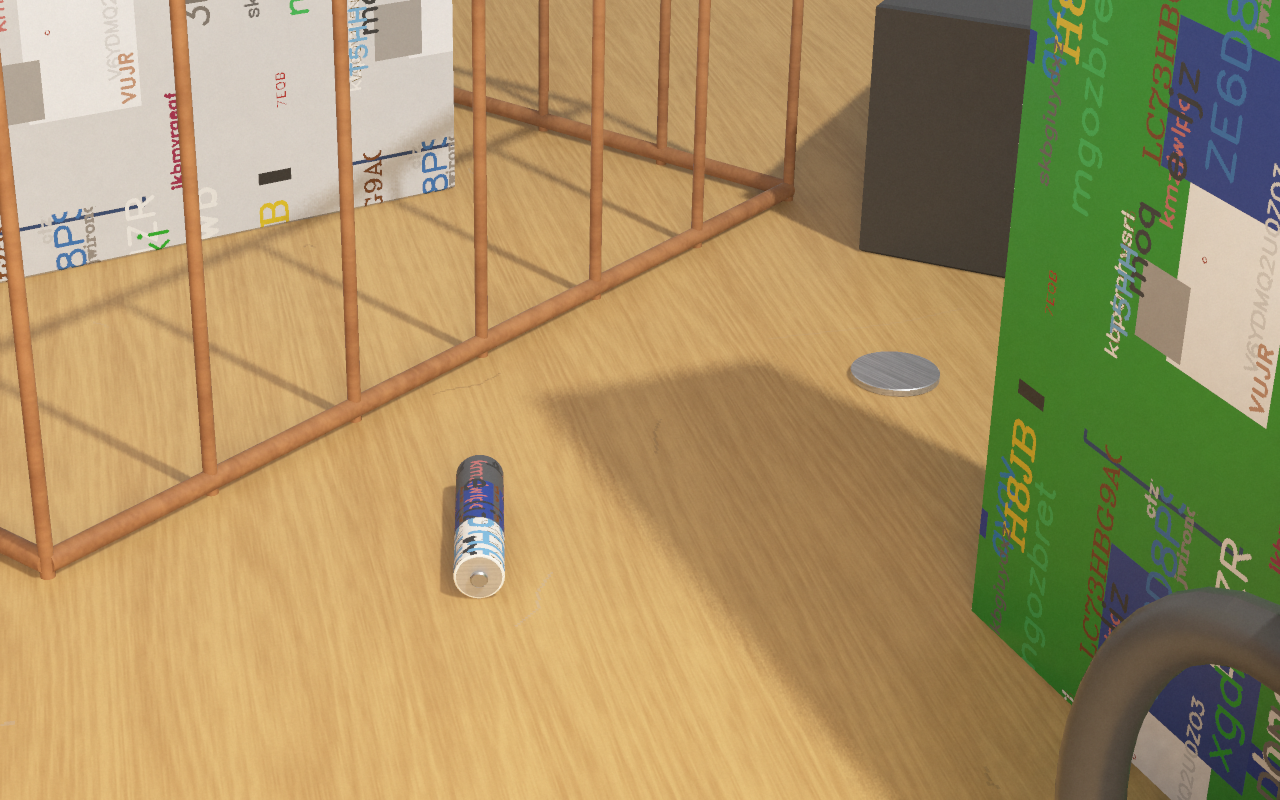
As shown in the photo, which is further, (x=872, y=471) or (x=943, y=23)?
(x=943, y=23)

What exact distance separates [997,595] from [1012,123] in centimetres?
18.7

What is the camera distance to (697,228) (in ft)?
2.095

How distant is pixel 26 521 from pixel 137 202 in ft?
0.487

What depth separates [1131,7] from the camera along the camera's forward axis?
15.21 inches

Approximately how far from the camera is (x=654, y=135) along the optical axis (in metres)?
0.723

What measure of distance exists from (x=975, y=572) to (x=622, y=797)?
3.80 inches

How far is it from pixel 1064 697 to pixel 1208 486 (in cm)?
7.1

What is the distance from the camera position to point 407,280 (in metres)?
0.617

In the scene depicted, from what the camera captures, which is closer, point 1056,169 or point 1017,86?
point 1056,169

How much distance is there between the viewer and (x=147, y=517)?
49.2 centimetres

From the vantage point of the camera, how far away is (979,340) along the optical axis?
0.591 metres

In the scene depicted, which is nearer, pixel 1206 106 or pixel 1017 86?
pixel 1206 106

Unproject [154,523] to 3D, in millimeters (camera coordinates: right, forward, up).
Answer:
(-105, 497, -27)

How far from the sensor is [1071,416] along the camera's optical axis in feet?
1.391

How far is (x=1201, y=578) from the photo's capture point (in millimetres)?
394

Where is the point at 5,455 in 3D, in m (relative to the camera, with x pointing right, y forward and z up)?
(-0.144, 0.523, -0.013)
